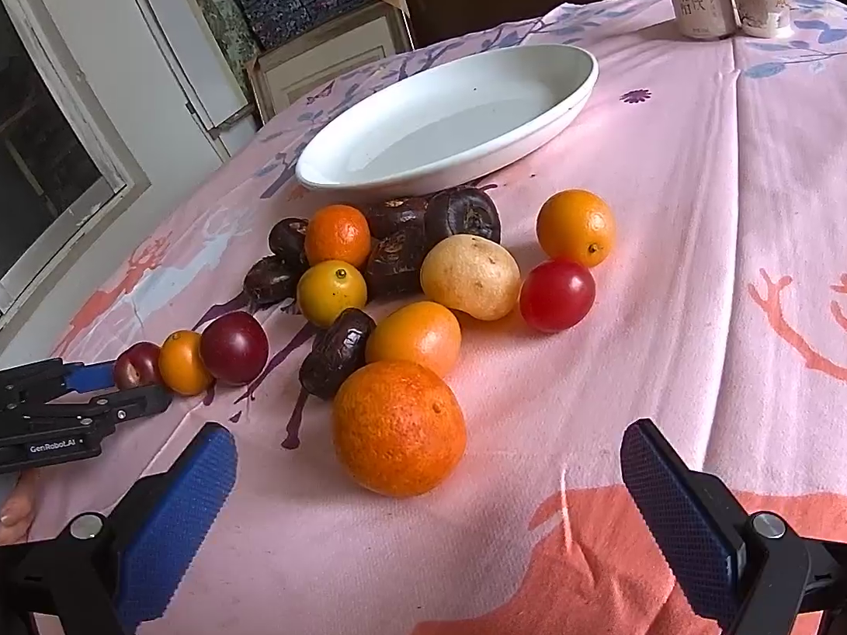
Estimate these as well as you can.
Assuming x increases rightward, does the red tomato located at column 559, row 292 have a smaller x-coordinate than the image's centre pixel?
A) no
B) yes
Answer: A) no
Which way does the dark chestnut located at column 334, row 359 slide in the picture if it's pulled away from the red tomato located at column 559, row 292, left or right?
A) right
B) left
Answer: B) left
